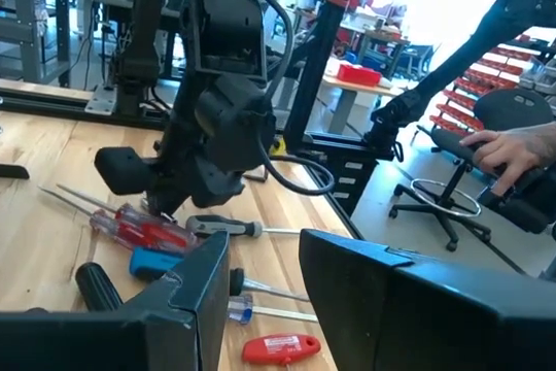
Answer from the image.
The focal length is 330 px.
**What forward advance puts the fingertips level with the black-handled screwdriver at (203, 225)? Measure in millimeters. Tell me briefly.**
290 millimeters forward.

**What forward advance puts the fingertips level with the ribbed black handle at (97, 289)? Measure in millimeters. Tell me briefly.**
161 millimeters forward.

**What forward advance puts the fingertips level with the blue handle at (152, 262)? Measure in millimeters. Tell me briefly.**
213 millimeters forward.

**teleop check: sideways distance from claw to the black-handled screwdriver at (203, 225)? Measure in millimeters. Tell me briefly.**
Looks like 54 millimeters left.

**Determine whether the blue handle at (152, 262) is positioned to the right of the gripper in the frame. Write 1 for yes and 0 for no.**
0

**Left/right offset of the ribbed black handle at (97, 289) with respect to the end effector? Measure in millimeters. Tell me briefly.**
Something like 140 millimeters left.

**Where does the blue handle at (152, 262) lie vertically with respect to the gripper's line of approach, according to the wrist camera? Measure in millimeters. Tell me briefly.**
141 millimeters down in the wrist view.

**What vertical offset, in the gripper frame, lies between the ribbed black handle at (97, 289) and the gripper's approach axis? Measure in millimeters. Tell me briefly.**
A correction of 137 millimeters down.

